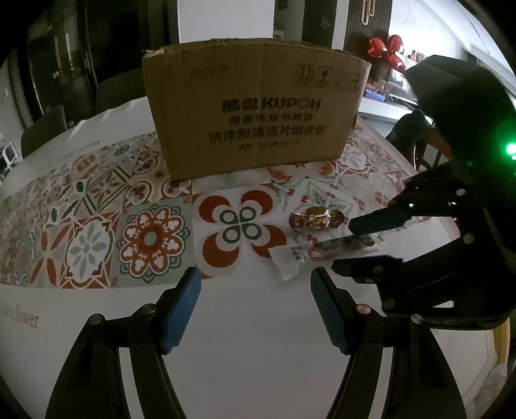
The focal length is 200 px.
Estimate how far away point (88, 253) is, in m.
0.158
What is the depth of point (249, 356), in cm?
11.8
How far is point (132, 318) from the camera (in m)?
0.064
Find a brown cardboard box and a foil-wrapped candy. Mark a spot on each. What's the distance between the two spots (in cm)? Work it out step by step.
Brown cardboard box: at (232, 105), depth: about 16.0 cm
Foil-wrapped candy: at (316, 217), depth: about 17.4 cm
Offset in the image plane: about 12.8 cm
Depth offset = 17.4 - 16.0 = 1.4 cm
Total distance = sqrt(offset in the image plane^2 + depth offset^2) = sqrt(12.8^2 + 1.4^2) = 12.9 cm
